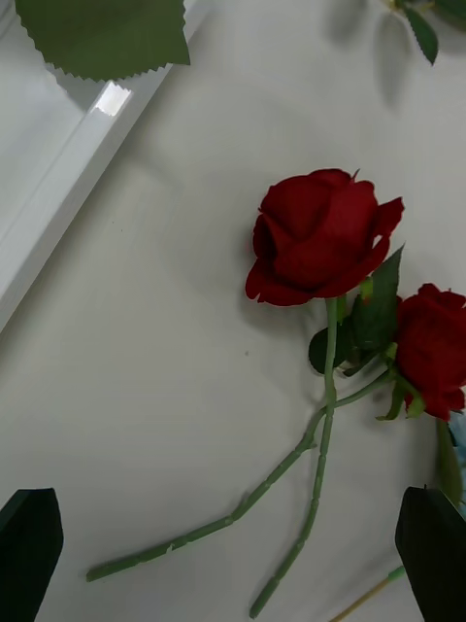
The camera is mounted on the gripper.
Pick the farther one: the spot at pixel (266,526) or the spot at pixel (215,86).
The spot at pixel (266,526)
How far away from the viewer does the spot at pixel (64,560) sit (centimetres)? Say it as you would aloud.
Twenty-three centimetres
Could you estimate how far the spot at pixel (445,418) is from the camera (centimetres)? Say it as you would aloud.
Twenty-four centimetres
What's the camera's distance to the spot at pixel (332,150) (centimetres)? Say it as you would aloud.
Twenty-six centimetres
